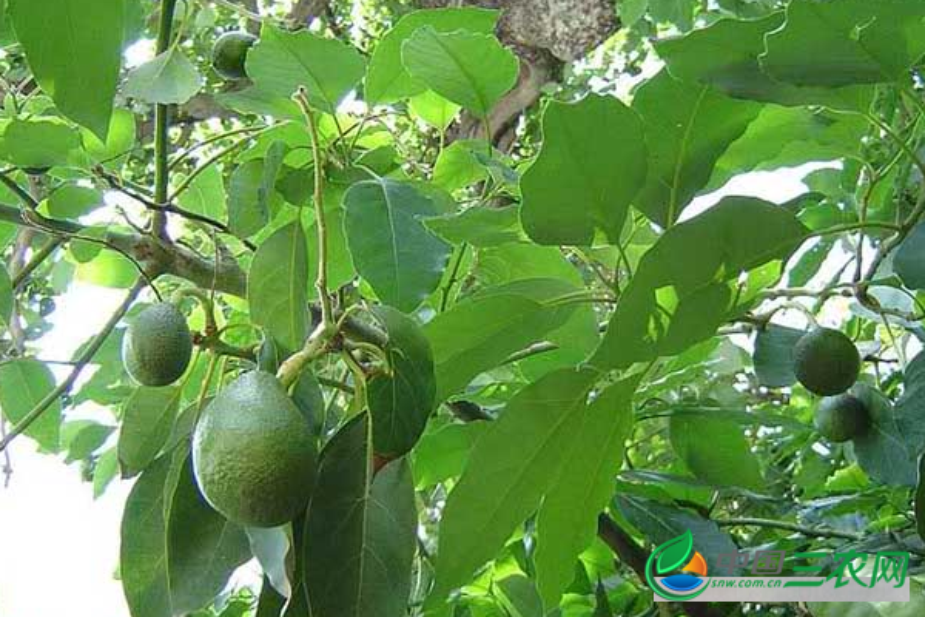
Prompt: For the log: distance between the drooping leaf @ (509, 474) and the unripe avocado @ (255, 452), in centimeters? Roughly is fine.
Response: 20 centimeters

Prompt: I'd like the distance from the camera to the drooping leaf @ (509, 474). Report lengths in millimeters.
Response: 1095 millimeters

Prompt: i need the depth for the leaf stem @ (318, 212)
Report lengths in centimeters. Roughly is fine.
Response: 105 centimeters

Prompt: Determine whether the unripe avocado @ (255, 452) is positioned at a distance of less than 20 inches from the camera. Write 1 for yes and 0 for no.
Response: 0

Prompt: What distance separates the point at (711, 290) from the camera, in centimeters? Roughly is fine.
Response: 101 centimeters

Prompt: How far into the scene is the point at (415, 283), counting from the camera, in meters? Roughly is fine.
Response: 1.11 meters

